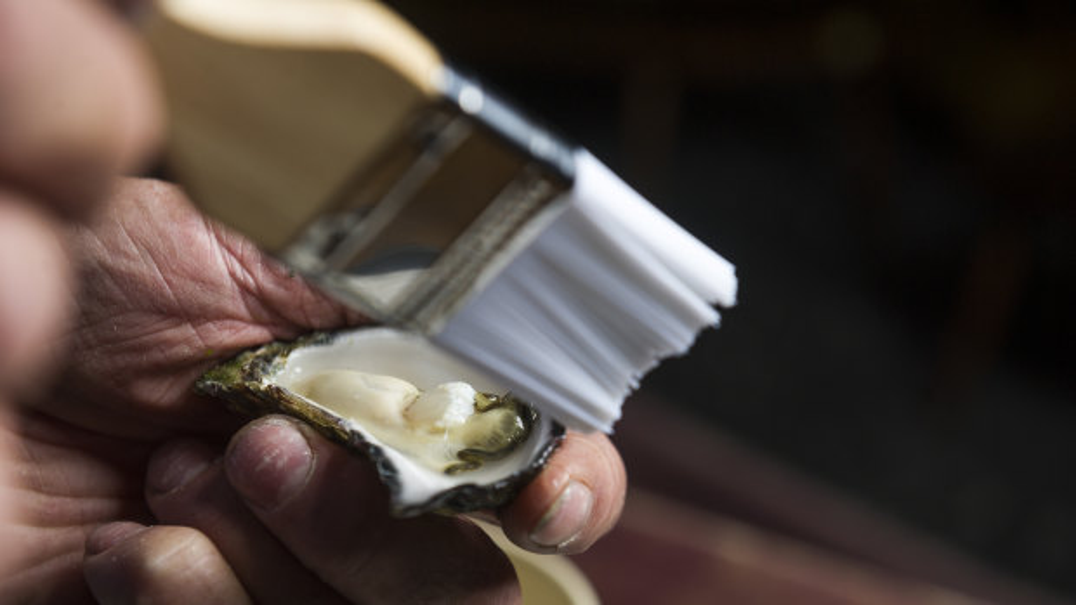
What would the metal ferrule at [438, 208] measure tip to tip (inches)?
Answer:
1.7 in
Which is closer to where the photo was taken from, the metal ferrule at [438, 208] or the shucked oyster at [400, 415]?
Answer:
the metal ferrule
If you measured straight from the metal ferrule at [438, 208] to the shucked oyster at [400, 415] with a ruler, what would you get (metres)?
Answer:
0.081 m
